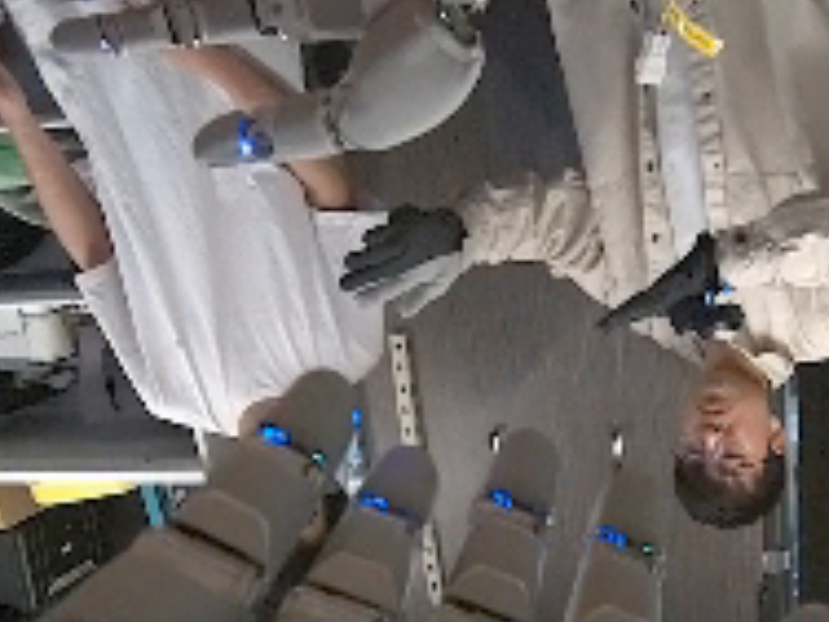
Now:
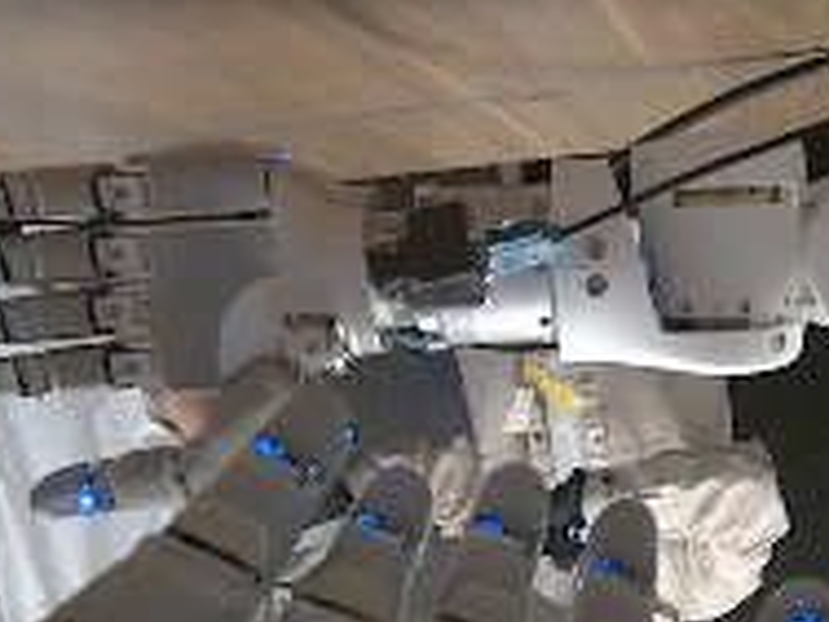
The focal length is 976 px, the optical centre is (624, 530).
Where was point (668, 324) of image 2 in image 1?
out of view
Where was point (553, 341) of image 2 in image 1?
out of view
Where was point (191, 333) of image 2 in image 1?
out of view
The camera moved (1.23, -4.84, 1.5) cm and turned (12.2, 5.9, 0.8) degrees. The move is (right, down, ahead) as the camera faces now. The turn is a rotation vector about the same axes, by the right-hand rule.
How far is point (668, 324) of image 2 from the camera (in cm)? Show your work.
In image 1: out of view, so can't triangulate
Depth by eye ≈ 41.5 cm
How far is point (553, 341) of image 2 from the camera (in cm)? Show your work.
In image 1: out of view, so can't triangulate
Depth by eye ≈ 43.0 cm
